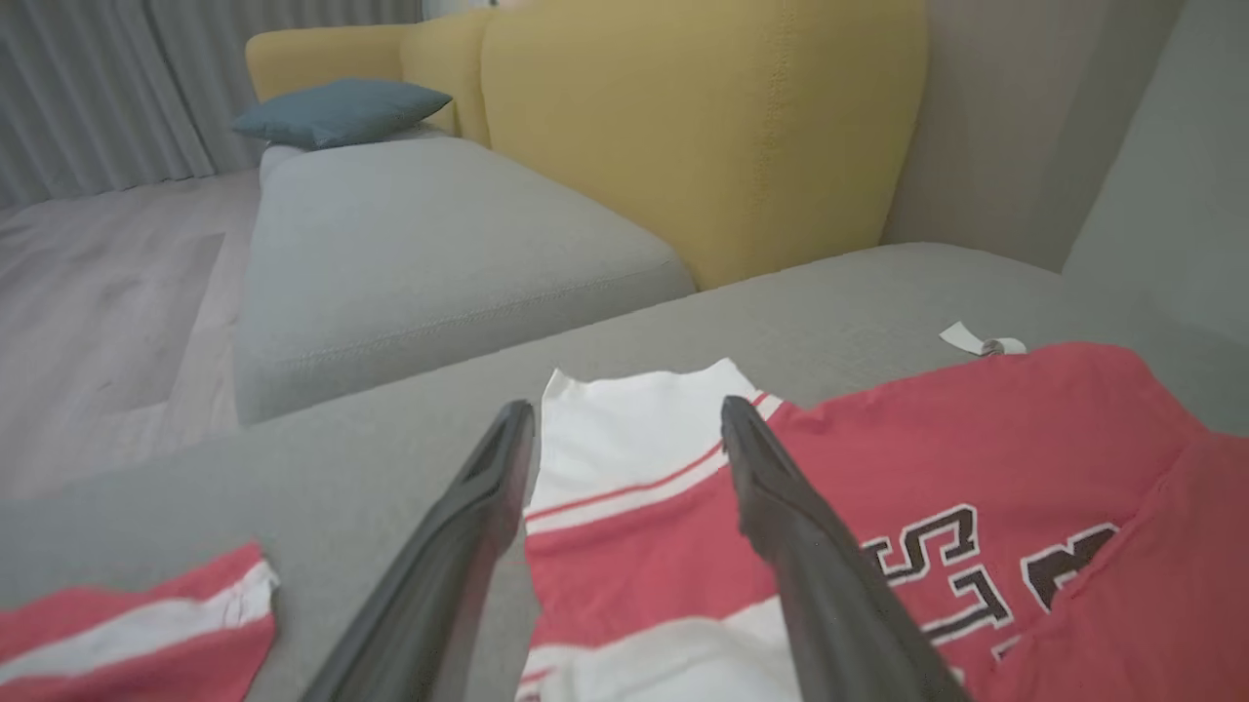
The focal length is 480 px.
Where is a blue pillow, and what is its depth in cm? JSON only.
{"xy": [353, 110], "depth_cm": 130.2}
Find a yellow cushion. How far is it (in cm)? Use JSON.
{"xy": [717, 113], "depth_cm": 59.0}
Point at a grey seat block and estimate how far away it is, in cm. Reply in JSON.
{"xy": [435, 259], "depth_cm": 57.1}
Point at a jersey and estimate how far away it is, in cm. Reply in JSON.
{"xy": [987, 464], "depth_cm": 24.8}
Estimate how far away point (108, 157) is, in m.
2.402
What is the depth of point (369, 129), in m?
1.314
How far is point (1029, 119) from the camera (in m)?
0.570
